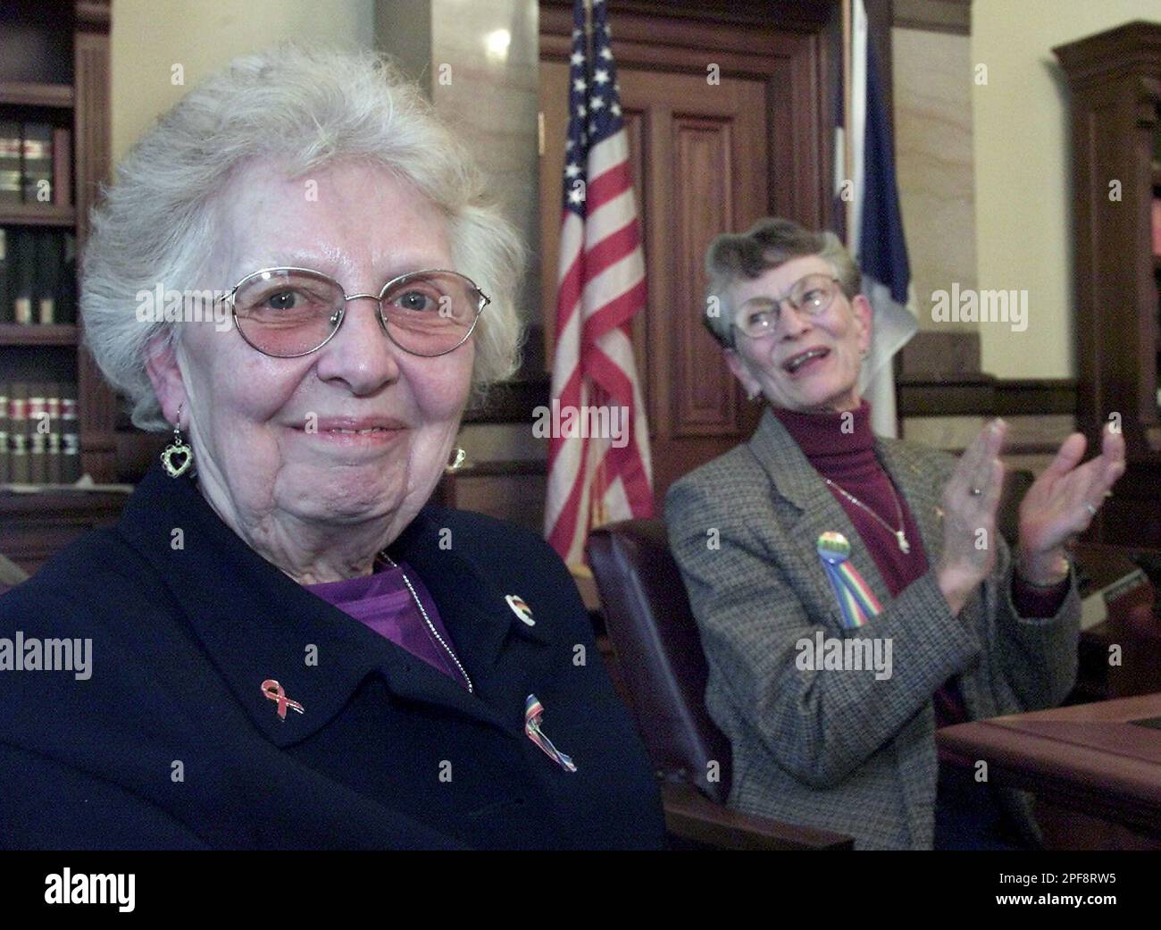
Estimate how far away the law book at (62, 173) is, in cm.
404.3
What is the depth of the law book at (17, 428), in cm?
400.4
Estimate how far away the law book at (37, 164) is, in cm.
402.3
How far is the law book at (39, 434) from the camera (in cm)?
402.3
